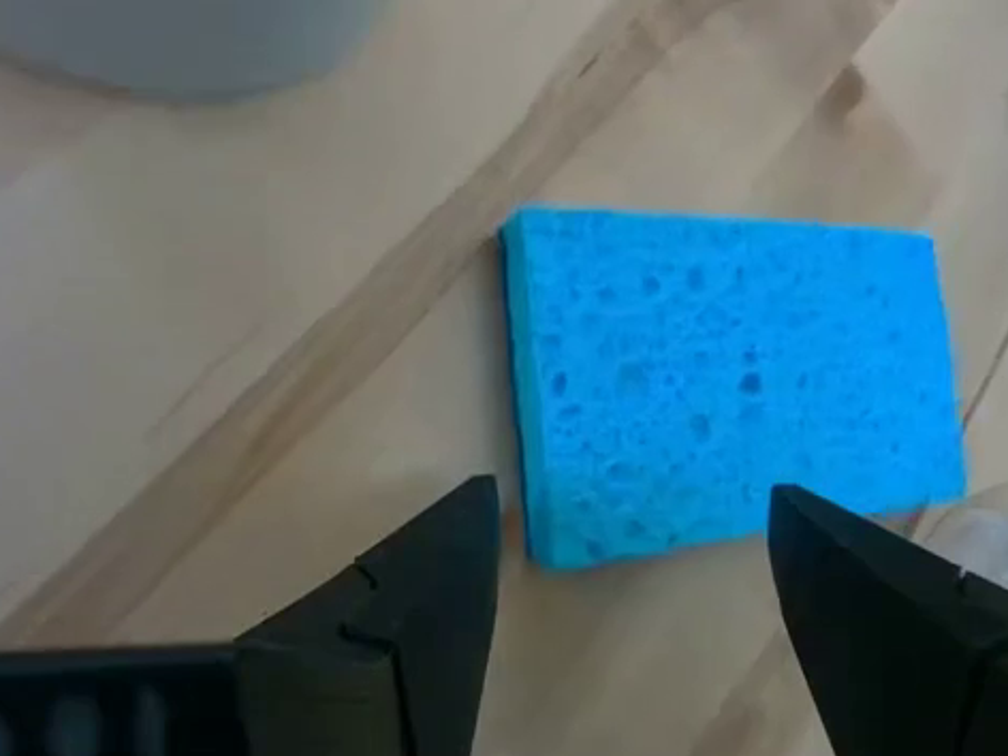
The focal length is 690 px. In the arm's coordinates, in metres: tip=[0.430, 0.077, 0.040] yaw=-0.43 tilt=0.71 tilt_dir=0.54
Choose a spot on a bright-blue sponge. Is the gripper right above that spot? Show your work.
Bright-blue sponge: at (733, 385)
Going straight down, the gripper lands at: (589, 516)
Gap right in the picture ≈ 0.030 m
Gap up in the picture ≈ 0.027 m
Picture right, in the arm's axes = (cos(yaw), sin(yaw)) = (cos(-0.43), sin(-0.43)) = (0.909, -0.417)
Picture up, in the arm's axes = (-sin(yaw), cos(yaw)) = (0.417, 0.909)
Move = gap right × picture right + gap up × picture up = 0.030 × (0.909, -0.417) + 0.027 × (0.417, 0.909) = (0.039, 0.012) m
Target = tip + move = (0.430, 0.077) + (0.039, 0.012) = (0.469, 0.089) m
Length of the move = √(0.039² + 0.012²) = 0.041 m
Lined up (within 0.02 m)? 0.041 ≥ 0.02, so no
